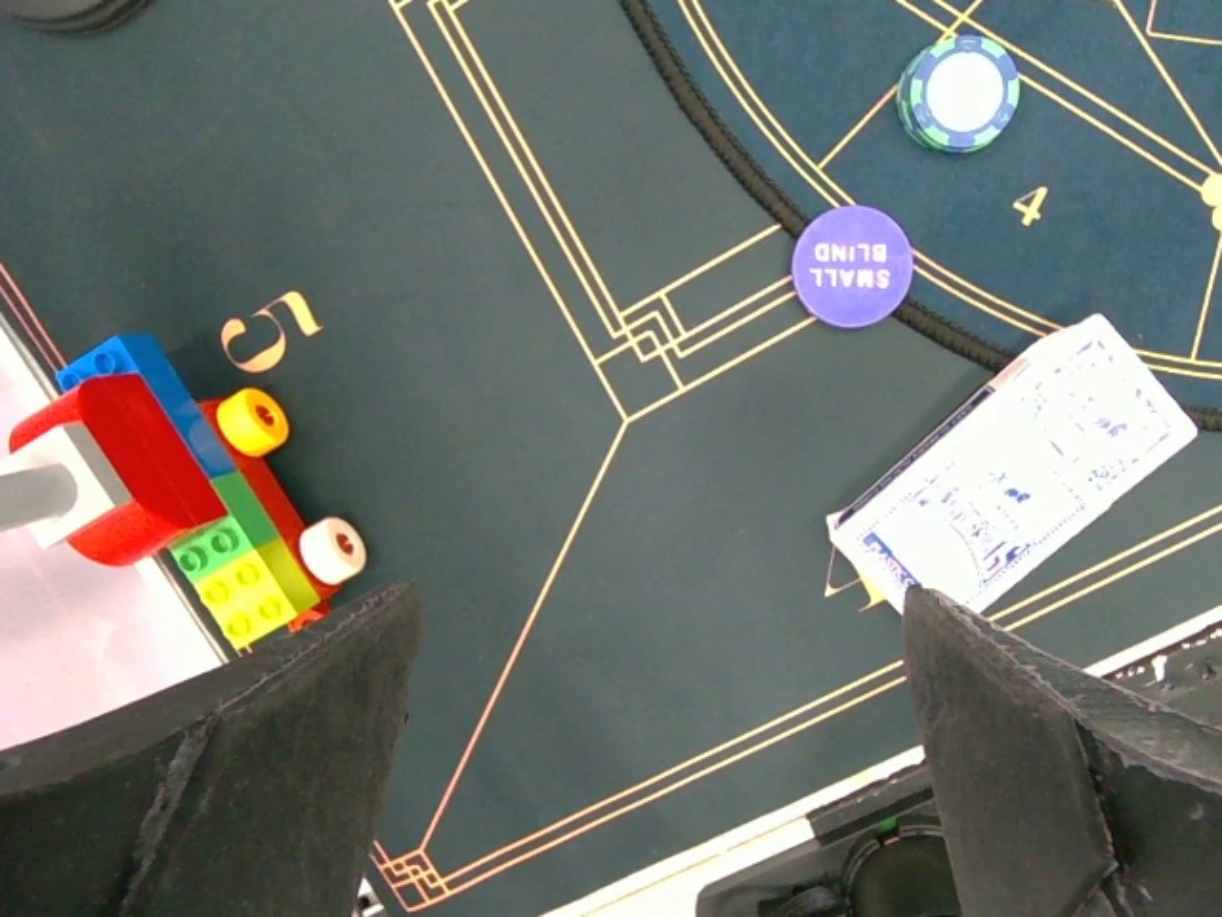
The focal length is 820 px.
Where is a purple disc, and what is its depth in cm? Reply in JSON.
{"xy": [850, 253], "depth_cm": 32.3}
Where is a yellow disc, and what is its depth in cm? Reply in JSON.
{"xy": [254, 428], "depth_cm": 34.0}
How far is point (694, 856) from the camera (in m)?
0.386
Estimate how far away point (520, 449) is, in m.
0.356
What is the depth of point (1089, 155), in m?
0.316
